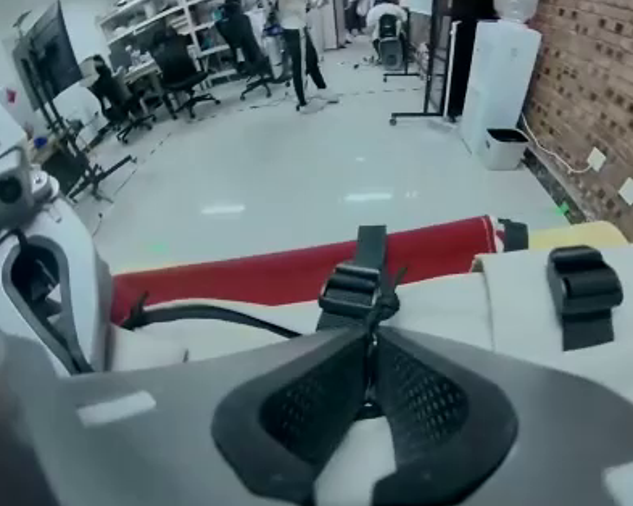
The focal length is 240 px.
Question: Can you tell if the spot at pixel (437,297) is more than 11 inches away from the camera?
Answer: No

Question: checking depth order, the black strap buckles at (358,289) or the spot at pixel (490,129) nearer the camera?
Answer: black strap buckles at (358,289)

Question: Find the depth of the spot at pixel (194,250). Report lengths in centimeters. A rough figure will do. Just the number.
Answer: 135

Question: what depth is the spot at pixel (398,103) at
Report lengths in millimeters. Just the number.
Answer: 1835

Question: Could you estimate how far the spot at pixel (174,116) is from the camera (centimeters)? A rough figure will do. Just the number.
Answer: 277

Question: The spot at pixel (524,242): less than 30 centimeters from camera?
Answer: Yes

